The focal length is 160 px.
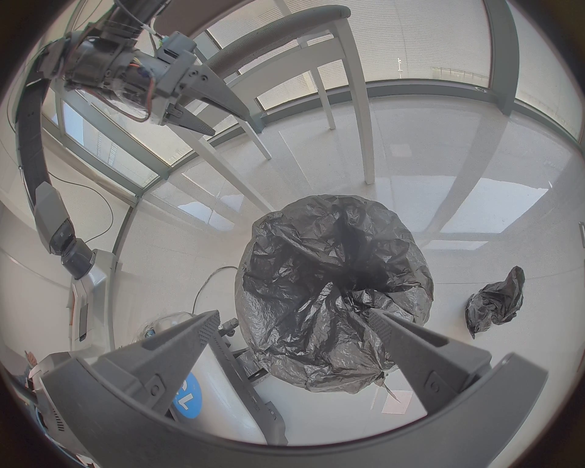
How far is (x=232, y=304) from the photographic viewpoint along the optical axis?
1.620 feet

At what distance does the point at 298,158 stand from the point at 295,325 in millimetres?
620

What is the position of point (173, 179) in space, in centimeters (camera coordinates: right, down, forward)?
(-124.6, -57.2, 136.6)

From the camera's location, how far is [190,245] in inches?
29.17

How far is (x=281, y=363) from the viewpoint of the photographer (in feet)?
0.492

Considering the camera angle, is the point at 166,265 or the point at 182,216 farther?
the point at 182,216

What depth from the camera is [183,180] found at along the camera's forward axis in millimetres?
1171

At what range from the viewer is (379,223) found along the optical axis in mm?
163

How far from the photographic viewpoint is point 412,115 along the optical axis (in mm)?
471

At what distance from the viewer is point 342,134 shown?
1.907 ft

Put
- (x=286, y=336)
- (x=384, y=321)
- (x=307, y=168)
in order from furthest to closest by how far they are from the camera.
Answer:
1. (x=307, y=168)
2. (x=286, y=336)
3. (x=384, y=321)

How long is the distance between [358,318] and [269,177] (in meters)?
0.636

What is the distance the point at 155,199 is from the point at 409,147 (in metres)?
2.187

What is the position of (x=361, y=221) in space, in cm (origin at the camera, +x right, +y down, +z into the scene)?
(8.1, -1.5, 17.6)

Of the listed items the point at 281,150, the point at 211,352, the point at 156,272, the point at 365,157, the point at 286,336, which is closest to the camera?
the point at 286,336

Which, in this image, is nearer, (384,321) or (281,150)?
(384,321)

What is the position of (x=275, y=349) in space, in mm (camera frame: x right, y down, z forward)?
(-20, 145, 172)

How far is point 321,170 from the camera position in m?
0.551

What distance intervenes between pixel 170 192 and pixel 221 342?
1.530m

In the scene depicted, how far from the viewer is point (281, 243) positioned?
0.777 feet

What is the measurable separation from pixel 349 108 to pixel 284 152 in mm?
412

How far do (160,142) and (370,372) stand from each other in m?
2.068

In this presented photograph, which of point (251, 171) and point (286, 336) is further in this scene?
point (251, 171)
